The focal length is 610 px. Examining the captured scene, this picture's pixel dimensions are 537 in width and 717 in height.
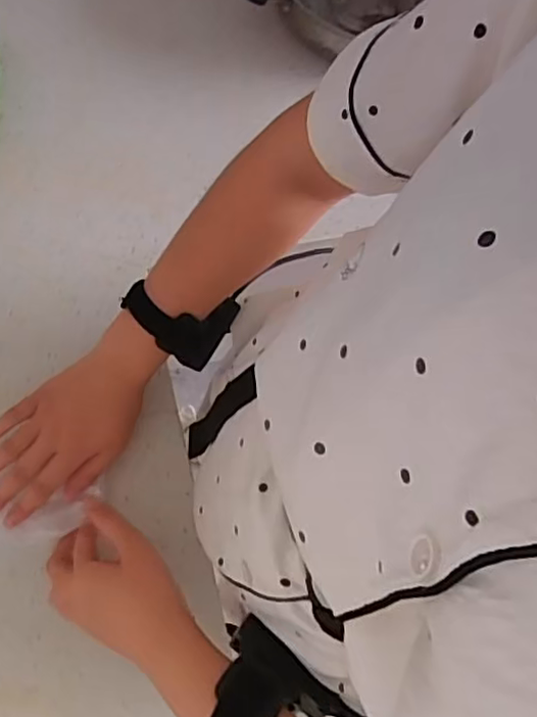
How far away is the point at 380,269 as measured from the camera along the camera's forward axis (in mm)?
261

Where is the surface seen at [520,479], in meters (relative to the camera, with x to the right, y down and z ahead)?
(0.068, 0.032, 0.201)

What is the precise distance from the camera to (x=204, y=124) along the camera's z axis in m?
0.628

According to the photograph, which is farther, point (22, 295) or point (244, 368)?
point (22, 295)

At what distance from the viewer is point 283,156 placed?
0.379 meters

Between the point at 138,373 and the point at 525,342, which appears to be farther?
the point at 138,373

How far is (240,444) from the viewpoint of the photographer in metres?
0.408

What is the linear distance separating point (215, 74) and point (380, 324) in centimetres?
50.8

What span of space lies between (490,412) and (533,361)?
20 mm

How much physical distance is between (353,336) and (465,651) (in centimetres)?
11.1

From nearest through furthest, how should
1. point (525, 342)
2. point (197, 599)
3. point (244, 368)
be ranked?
point (525, 342)
point (244, 368)
point (197, 599)

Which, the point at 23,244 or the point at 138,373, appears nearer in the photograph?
the point at 138,373

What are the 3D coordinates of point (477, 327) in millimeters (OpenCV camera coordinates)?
(62, -12, 209)

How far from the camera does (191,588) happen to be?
508 mm

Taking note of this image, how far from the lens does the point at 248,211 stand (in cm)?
40.5

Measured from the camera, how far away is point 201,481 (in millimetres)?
472

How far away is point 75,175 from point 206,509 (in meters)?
0.349

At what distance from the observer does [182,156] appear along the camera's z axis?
613mm

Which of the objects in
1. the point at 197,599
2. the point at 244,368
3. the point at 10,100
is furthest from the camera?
the point at 10,100

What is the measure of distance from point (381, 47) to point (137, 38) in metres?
0.434

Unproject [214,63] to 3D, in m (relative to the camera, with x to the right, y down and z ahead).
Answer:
(-0.062, -0.331, 0.650)

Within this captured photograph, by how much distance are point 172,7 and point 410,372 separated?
610 millimetres

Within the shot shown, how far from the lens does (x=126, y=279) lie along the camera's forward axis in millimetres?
572
